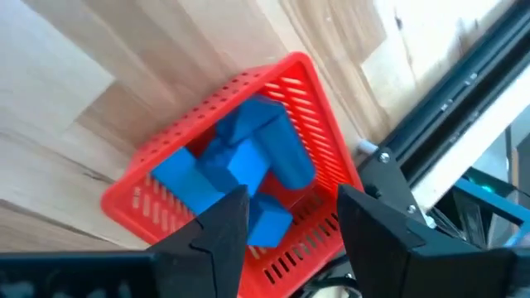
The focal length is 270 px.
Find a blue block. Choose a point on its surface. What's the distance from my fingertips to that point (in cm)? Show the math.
Where the fingertips would meet: at (296, 195), depth ≈ 10.9 cm
Blue block: at (269, 216), depth ≈ 19.5 cm
Forward = object depth - fingertip depth = 19.5 - 10.9 = 8.6 cm
Right of the fingertips ≈ -1.1 cm
Down from the fingertips ≈ 3.0 cm
Straight-line distance = √(forward² + right² + down²) = √(8.6² + (-1.1)² + 3.0²) = 9.2 cm
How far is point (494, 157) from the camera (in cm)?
253.1
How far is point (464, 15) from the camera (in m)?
0.25
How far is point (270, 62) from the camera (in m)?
0.18
